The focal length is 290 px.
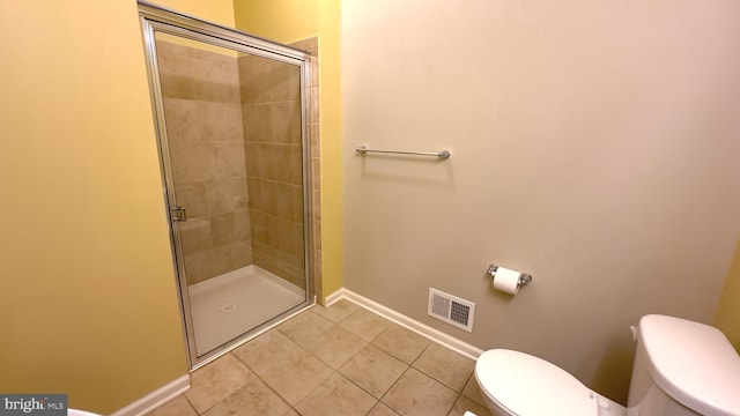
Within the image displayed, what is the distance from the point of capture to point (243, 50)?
1.54m

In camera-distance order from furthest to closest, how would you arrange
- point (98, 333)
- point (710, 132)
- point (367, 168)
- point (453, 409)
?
point (367, 168), point (453, 409), point (98, 333), point (710, 132)

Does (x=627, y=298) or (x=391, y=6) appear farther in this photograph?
(x=391, y=6)

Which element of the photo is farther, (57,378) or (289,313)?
(289,313)

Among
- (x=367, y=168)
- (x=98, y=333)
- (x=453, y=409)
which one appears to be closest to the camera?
(x=98, y=333)

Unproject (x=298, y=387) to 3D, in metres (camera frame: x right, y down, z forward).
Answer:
(-0.36, 0.91, 1.45)

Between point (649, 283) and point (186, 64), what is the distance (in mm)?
2886

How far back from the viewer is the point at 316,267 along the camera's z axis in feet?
6.83

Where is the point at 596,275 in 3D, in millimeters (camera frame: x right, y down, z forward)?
(966, 289, 1228)

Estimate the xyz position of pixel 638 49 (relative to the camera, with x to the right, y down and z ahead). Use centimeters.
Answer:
(96, -57, 103)

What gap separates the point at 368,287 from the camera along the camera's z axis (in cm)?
207

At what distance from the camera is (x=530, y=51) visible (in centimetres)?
122

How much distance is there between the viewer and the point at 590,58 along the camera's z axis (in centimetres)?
111

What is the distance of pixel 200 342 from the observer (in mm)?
1741

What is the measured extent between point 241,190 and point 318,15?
1.52 m

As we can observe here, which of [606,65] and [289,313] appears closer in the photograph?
[606,65]

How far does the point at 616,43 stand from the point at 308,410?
1.98 meters

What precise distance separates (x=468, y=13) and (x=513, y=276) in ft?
4.14

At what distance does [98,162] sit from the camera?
1.05 meters

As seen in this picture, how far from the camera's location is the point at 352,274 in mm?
2152

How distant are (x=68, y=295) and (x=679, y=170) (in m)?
2.26

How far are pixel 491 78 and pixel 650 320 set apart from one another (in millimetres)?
1098

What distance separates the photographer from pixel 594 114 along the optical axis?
3.70 ft
